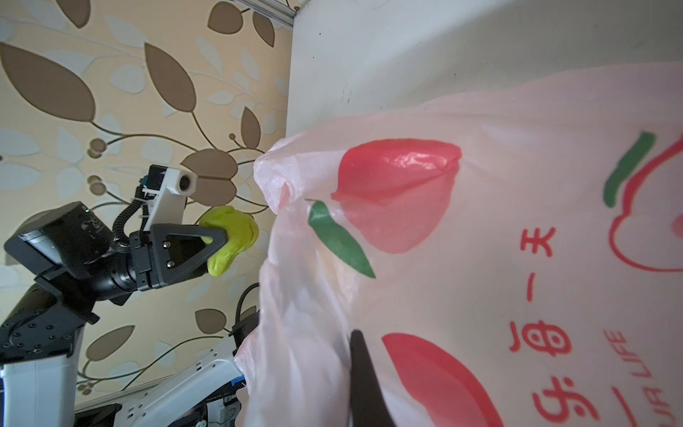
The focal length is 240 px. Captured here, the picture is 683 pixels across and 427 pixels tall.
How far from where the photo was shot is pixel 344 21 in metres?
0.450

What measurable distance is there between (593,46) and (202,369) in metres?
0.633

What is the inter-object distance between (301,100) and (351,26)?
0.770 feet

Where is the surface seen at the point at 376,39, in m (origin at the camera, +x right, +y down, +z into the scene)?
(0.051, -0.253, 0.379)

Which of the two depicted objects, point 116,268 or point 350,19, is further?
point 350,19

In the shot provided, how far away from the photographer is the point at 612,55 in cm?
17.7

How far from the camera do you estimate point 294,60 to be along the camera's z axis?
2.197 feet

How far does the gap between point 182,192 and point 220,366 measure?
0.292 meters

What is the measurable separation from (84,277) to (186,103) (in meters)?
0.512

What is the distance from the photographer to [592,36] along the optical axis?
7.31 inches

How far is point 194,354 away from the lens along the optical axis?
0.755 m

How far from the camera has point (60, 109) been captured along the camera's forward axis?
0.519 m

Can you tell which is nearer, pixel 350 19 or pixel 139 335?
pixel 350 19

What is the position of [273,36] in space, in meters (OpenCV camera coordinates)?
(-0.223, -0.506, 0.746)

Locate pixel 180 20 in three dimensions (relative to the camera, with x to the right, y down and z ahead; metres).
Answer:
(-0.422, -0.453, 0.612)

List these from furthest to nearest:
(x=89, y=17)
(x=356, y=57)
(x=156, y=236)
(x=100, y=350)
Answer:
(x=100, y=350) → (x=89, y=17) → (x=356, y=57) → (x=156, y=236)

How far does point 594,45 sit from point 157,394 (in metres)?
0.713

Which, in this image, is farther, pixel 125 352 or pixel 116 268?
pixel 125 352

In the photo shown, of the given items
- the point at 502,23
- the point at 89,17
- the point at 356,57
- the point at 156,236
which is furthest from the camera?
the point at 89,17

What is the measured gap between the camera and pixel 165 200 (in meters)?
0.315

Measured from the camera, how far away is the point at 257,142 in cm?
77.1

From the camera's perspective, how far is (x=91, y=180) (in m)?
0.564

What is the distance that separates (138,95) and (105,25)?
0.137m
